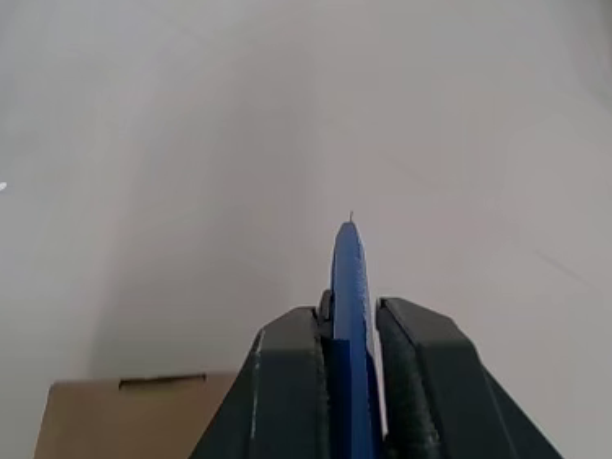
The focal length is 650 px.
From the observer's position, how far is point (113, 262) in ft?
1.199

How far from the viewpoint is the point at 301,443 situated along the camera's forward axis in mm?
62

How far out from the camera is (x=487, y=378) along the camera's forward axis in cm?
6.9

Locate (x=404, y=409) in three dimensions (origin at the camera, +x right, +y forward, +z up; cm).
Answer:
(1.1, 6.9, -2.0)

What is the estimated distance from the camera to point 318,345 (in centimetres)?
7.7

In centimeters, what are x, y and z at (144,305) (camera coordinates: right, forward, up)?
(-8.7, 34.5, -4.1)

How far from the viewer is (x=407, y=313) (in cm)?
8.2

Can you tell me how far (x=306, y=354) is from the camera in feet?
0.242

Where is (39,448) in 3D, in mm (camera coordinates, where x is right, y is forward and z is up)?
(-102, 241, -84)

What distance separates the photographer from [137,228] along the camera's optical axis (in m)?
0.380

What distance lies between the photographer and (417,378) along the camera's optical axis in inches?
2.74

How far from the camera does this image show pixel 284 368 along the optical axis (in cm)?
7.1
